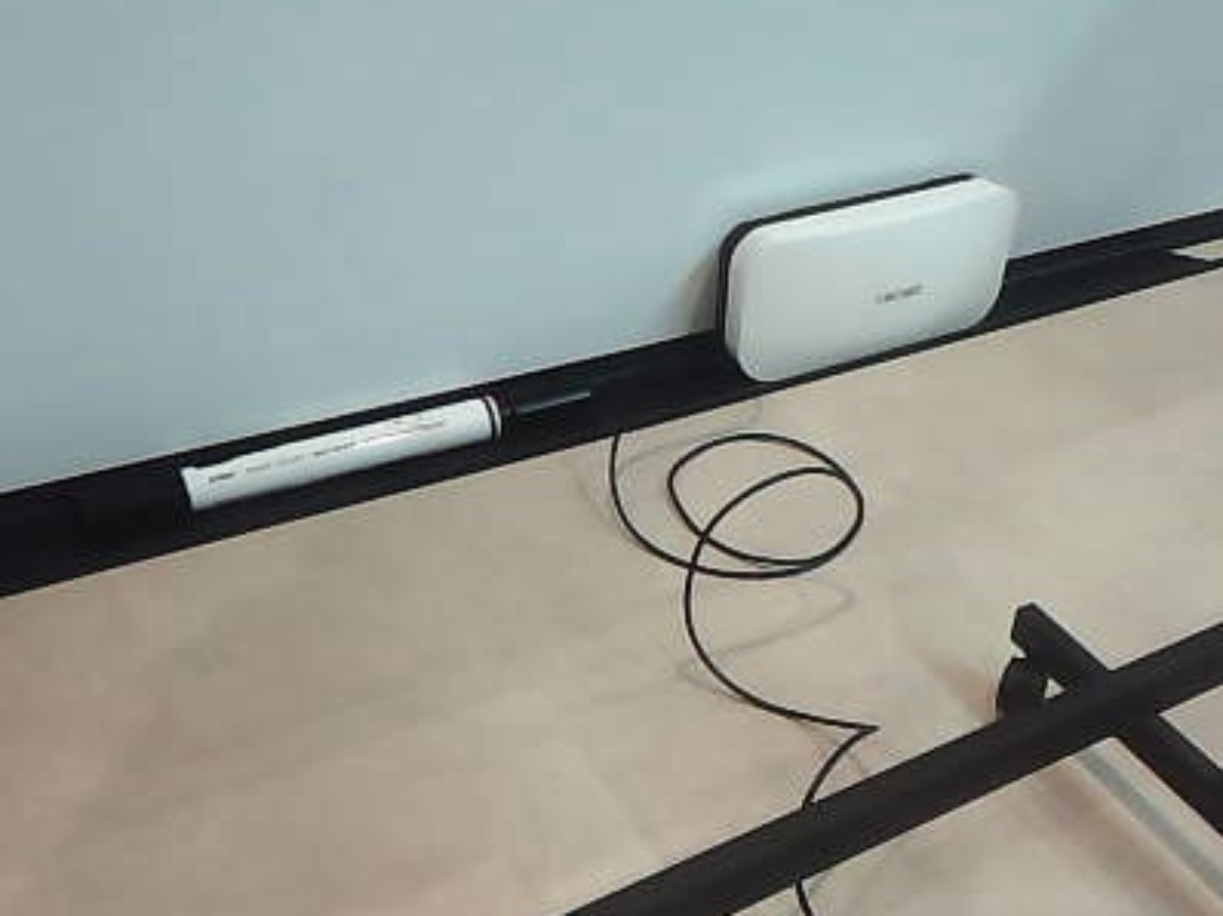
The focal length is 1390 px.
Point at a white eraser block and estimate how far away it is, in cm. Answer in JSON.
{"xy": [871, 275], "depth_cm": 53.4}
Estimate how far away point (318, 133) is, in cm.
41.9
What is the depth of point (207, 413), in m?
0.45
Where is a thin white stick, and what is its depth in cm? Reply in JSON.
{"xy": [342, 450], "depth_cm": 47.1}
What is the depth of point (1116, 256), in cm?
63.8
